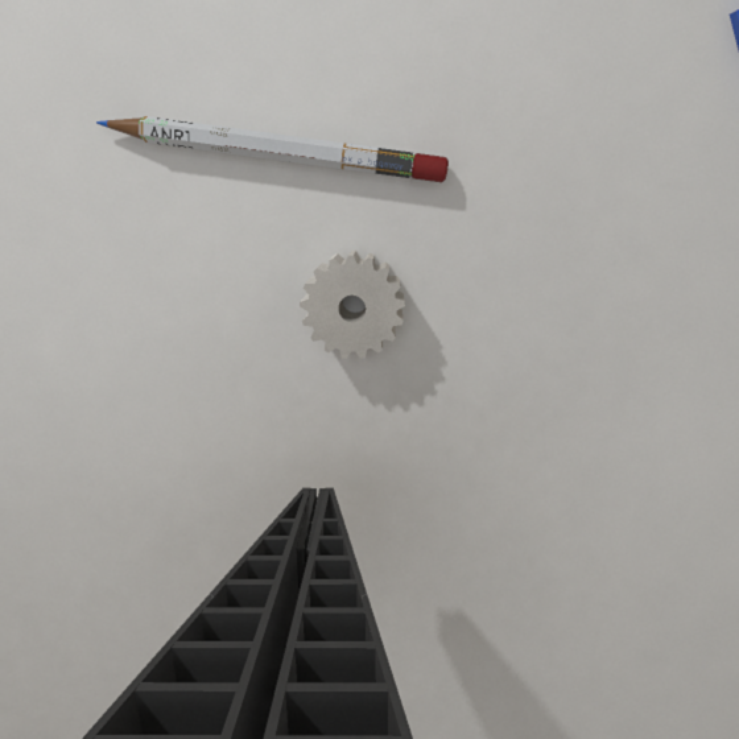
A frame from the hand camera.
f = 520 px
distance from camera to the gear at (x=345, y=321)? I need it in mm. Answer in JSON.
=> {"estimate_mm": 189}
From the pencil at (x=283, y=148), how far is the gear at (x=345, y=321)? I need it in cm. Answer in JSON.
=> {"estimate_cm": 6.3}
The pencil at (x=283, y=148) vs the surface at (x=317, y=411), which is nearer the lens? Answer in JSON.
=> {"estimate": "pencil at (x=283, y=148)"}
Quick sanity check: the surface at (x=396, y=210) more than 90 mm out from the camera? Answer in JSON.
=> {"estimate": true}
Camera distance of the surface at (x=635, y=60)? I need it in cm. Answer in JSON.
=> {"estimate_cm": 17.4}
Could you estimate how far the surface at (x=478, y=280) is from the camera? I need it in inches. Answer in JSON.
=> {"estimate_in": 7.8}
